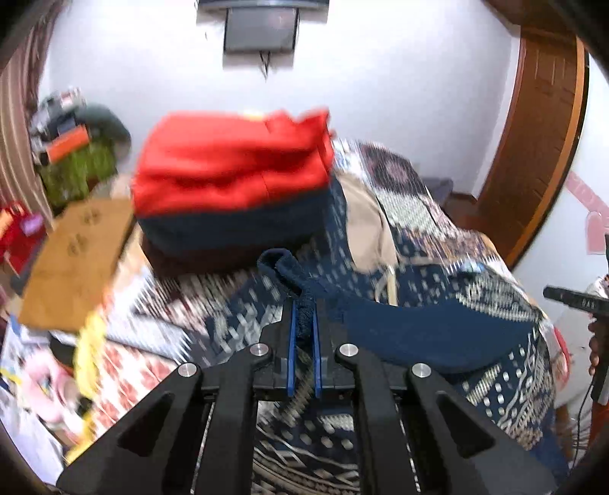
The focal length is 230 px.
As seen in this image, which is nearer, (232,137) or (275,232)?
(232,137)

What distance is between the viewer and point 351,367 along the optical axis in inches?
2.72

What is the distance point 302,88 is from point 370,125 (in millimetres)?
525

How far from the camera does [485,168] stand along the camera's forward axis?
1689mm

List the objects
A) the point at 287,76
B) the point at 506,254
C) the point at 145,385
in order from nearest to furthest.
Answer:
the point at 145,385
the point at 287,76
the point at 506,254

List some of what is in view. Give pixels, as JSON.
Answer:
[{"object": "patterned navy hoodie", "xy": [438, 331]}]

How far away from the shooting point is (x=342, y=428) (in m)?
0.165

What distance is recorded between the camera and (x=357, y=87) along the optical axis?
3.975 feet

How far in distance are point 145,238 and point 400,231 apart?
0.473 m

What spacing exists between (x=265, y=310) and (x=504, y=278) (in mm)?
445

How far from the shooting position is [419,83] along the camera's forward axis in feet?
3.922

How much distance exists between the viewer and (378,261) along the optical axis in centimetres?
37.0

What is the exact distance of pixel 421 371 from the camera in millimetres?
63

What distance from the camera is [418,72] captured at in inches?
44.84

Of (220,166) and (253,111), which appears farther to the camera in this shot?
(253,111)

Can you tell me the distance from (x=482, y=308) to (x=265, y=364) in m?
0.370

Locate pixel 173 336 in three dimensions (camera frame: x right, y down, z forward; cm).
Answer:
(-16.5, 11.2, 24.1)

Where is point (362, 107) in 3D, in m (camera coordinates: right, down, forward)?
(0.371, -0.912, 1.308)
